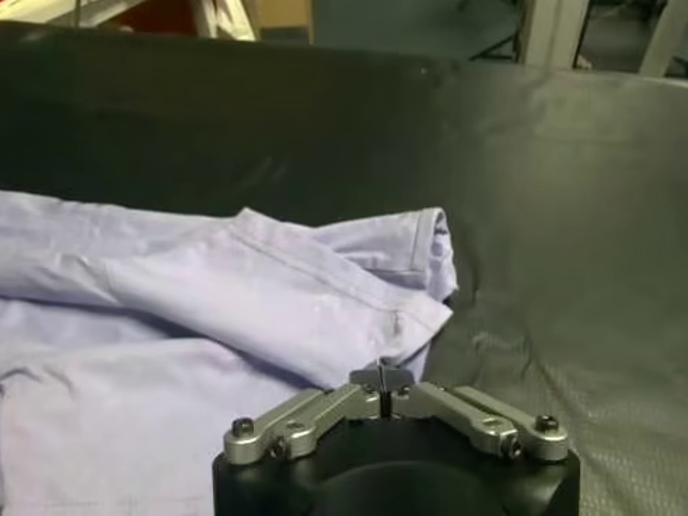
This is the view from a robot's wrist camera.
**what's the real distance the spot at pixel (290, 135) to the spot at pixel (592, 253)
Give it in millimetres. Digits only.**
280

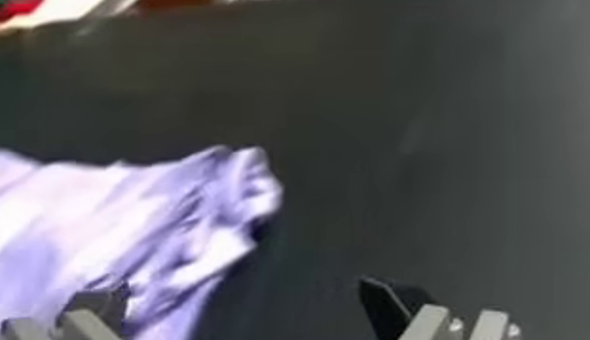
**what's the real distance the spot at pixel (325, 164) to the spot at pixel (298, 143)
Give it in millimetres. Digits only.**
37

